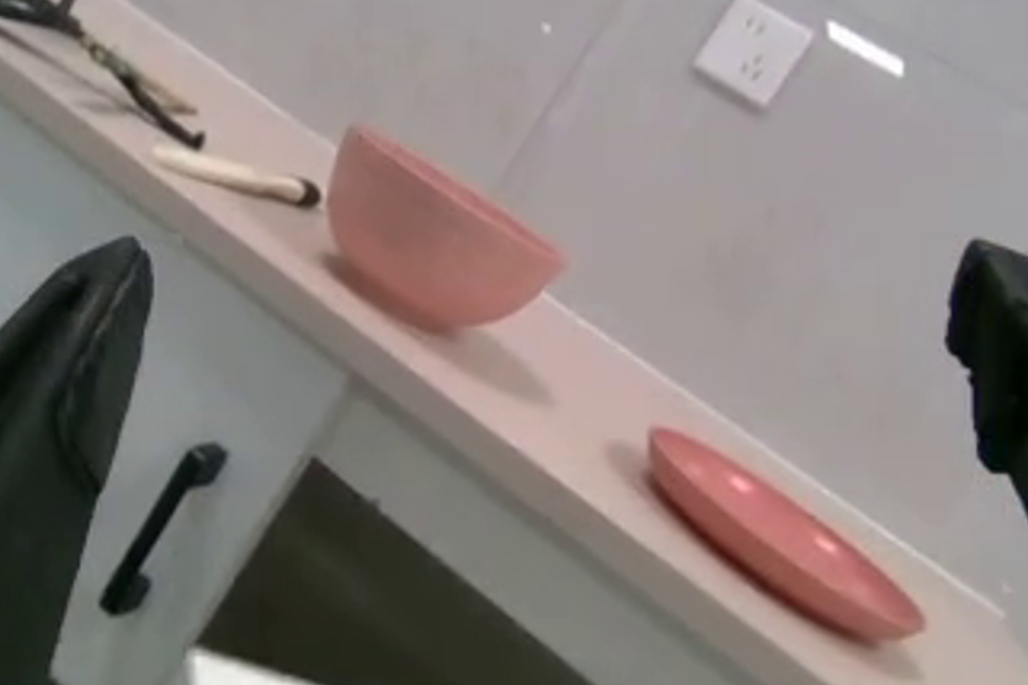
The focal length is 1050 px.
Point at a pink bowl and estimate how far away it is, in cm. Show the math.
Pixel: (443, 254)
Edges: (331, 188), (518, 305)
Span in the image = sqrt((518 - 331)**2 + (305 - 188)**2) = 221 px
Real span ~ 11.9 cm
Distance from the camera = focal length * real span / span in the image = 1050 * 11.9 / 221 = 56.5 cm
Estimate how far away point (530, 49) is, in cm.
109.3
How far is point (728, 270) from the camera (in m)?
1.010
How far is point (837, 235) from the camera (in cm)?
97.9
